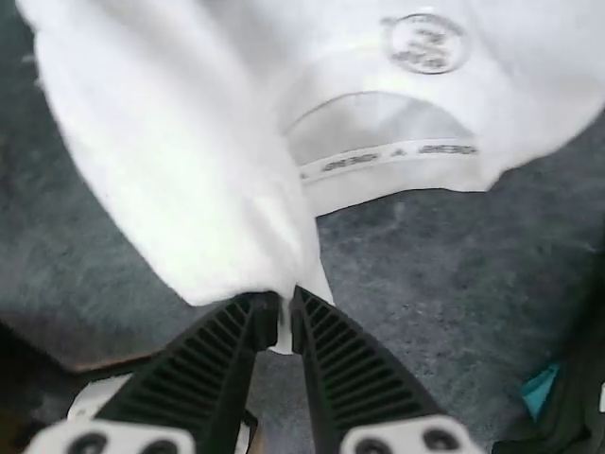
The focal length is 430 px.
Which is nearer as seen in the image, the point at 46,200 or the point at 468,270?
the point at 46,200

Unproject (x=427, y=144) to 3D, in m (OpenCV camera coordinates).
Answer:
(0.055, -0.039, 0.201)

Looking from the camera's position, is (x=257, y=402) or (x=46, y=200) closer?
(x=46, y=200)

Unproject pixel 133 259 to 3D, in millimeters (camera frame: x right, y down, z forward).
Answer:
(-92, 17, 221)

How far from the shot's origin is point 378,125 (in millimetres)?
192

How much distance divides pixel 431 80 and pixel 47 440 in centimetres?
18.3

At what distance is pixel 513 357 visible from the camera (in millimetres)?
254

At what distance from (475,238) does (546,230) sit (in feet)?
0.124

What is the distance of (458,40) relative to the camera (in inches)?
7.48

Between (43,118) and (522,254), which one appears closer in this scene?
(43,118)

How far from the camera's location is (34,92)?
7.54 inches

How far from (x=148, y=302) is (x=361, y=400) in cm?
17.4

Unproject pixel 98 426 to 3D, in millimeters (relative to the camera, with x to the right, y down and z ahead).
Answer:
(-36, 34, 73)

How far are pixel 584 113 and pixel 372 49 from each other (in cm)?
10.8

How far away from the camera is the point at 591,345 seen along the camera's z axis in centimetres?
21.5

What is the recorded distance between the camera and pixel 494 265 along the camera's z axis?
0.233m

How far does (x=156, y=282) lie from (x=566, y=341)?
23.7 centimetres

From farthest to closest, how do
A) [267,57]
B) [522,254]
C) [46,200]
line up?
[522,254] > [46,200] > [267,57]

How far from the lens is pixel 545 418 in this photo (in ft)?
0.756

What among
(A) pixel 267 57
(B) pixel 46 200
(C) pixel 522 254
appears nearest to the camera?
(A) pixel 267 57

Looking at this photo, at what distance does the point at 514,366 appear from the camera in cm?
25.6

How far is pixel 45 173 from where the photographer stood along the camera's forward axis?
0.670 feet

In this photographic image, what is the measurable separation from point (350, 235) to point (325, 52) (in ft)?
0.295
